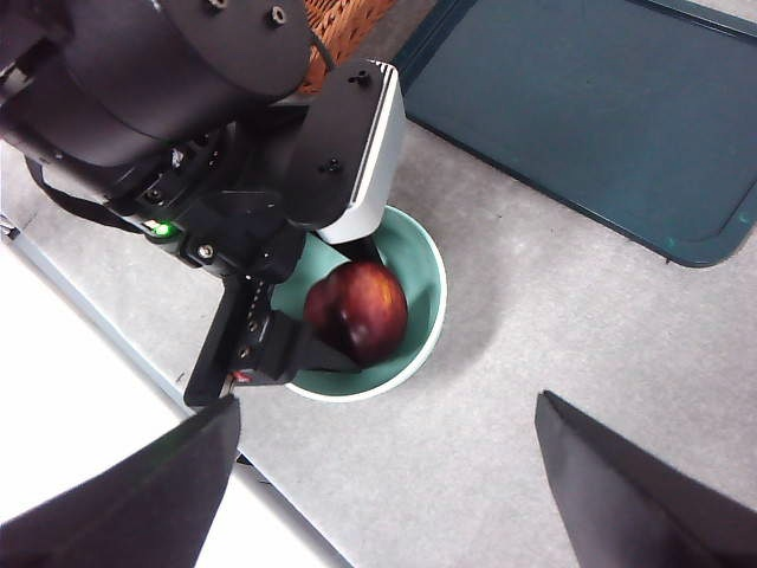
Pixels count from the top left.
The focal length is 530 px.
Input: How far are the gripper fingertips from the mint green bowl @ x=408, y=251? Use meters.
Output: Around 0.205 m
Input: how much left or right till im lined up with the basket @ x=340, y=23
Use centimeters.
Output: 3.3 cm left
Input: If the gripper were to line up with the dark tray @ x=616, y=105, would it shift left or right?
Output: Right
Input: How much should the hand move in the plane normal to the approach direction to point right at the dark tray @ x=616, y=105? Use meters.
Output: 0.151 m right / 0.053 m up
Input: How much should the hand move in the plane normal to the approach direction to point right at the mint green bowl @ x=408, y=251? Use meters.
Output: 0.012 m right / 0.027 m down
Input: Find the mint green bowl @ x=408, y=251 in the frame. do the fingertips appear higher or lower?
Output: Lower
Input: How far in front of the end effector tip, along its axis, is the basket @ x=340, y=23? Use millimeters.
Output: Around 296 mm
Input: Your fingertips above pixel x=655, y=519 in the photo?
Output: Yes
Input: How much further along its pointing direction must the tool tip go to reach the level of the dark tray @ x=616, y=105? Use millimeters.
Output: Around 268 mm
